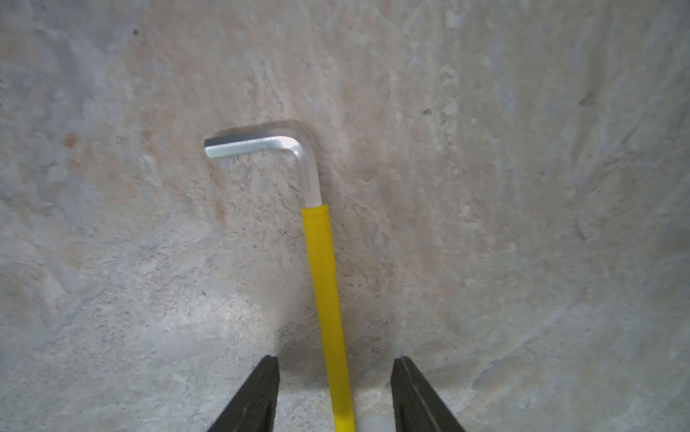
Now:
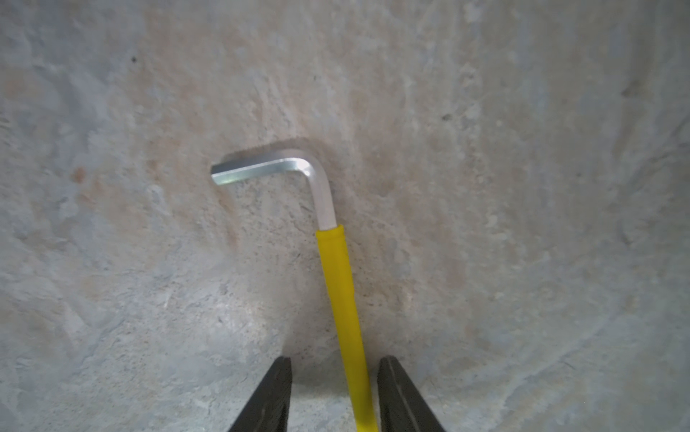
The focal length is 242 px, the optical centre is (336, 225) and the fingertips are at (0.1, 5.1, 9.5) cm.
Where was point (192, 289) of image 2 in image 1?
[178, 261]
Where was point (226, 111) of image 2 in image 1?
[222, 89]
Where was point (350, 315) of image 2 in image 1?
[331, 293]
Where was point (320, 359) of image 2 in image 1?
[300, 336]
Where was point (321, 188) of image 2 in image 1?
[309, 168]
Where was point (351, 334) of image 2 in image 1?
[331, 313]
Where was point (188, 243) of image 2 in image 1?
[176, 215]
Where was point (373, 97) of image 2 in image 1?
[361, 88]
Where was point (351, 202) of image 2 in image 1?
[337, 184]
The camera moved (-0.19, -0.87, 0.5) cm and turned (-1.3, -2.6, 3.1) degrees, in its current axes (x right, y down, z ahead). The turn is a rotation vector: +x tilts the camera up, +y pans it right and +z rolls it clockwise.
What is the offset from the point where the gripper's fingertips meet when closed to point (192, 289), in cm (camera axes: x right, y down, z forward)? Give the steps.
Same point in image 1: (178, 261)
Lens distortion: small, but non-square pixels can throw off triangulation
Estimated depth ~ 9.3 cm
Right of the camera ~ -5.5 cm
Down from the camera ~ 2.3 cm
From the fingertips = (right, down, depth) - fingertips = (-5.5, 2.3, 9.3) - (0.1, 5.1, 9.5) = (-5.6, -2.8, -0.2) cm
Between the fingers? no
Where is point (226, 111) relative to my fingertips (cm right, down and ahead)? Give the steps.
Same point in image 1: (222, 89)
Lens distortion: small, but non-square pixels can throw off triangulation
Estimated depth ~ 7.9 cm
Right of the camera ~ -3.6 cm
Down from the camera ~ -3.5 cm
From the fingertips = (right, down, depth) - fingertips = (-3.6, -3.5, 7.9) - (0.1, 5.1, 9.5) = (-3.7, -8.6, -1.6) cm
Between the fingers? no
